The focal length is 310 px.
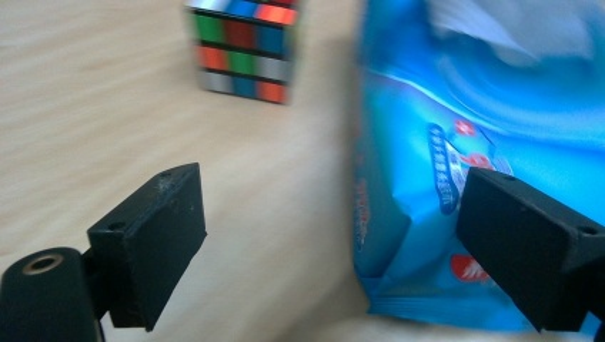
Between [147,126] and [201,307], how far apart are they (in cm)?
11.3

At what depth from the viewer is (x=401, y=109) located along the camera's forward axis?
0.415 feet

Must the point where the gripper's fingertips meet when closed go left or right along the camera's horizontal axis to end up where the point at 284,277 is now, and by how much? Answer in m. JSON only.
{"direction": "left", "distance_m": 0.018}

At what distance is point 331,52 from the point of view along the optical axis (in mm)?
240

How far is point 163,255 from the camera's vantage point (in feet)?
0.240

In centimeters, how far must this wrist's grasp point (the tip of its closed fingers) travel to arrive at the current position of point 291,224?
5.3

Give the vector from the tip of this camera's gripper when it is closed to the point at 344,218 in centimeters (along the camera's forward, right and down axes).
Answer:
(5.1, 1.3, 1.8)

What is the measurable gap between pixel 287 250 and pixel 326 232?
2.2 centimetres

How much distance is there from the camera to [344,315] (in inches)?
5.45

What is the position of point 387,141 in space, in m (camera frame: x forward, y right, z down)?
(0.112, 0.031, -0.011)

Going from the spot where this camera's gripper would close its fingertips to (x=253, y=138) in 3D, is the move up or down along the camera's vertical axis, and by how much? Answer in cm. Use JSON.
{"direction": "up", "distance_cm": 2.7}

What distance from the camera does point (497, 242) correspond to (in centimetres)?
7.9

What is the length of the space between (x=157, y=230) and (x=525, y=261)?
0.277ft

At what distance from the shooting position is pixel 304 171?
0.178 meters

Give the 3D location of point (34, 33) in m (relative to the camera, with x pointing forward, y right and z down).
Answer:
(0.227, -0.197, -0.102)

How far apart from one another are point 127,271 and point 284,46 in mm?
141

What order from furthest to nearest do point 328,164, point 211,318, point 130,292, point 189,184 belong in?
1. point 328,164
2. point 211,318
3. point 189,184
4. point 130,292

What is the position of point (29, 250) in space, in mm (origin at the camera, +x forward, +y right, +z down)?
(143, -127, 37)

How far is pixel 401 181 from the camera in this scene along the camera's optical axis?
98 mm

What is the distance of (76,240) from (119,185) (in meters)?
0.032

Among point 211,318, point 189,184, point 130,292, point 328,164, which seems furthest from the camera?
point 328,164

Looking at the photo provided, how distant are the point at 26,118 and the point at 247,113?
0.131m

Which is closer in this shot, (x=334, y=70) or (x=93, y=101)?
(x=93, y=101)

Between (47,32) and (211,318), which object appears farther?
(47,32)

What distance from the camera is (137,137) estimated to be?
0.183m

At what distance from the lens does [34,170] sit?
0.166 metres

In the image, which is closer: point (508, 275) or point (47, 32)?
point (508, 275)
